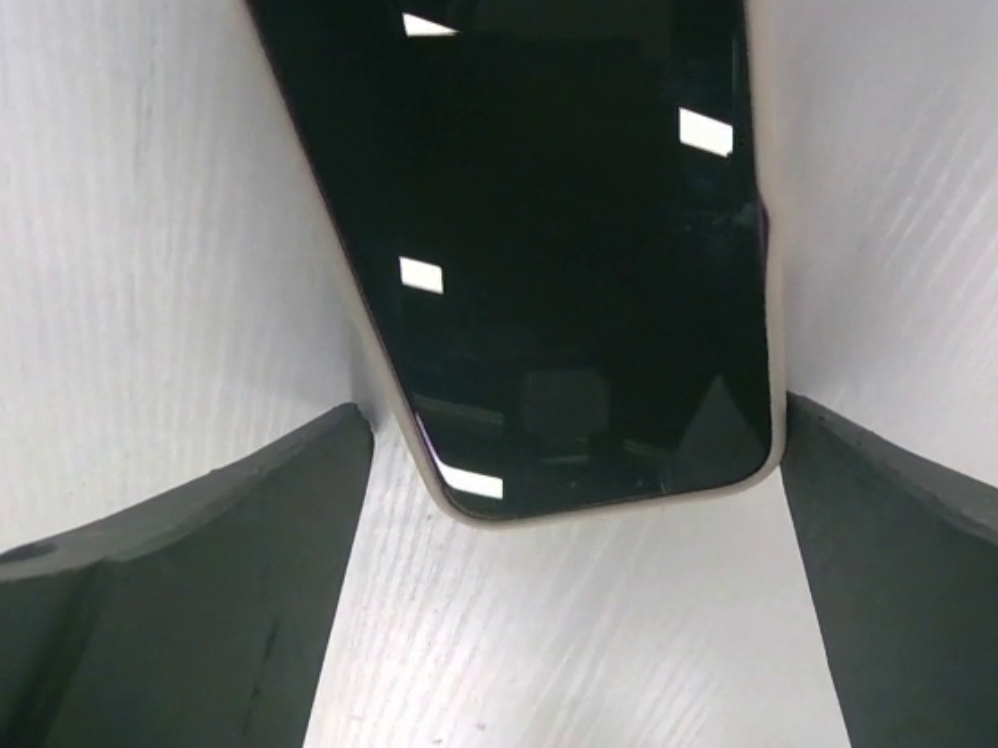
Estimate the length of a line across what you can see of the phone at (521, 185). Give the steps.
Actual size ≈ 7.2 cm
Edge pixels: (327, 207), (761, 160)
Apparent size = √((761 - 327)² + (207 - 160)²) = 437 px
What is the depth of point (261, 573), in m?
0.098
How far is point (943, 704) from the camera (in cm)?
8.1
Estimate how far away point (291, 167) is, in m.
0.123
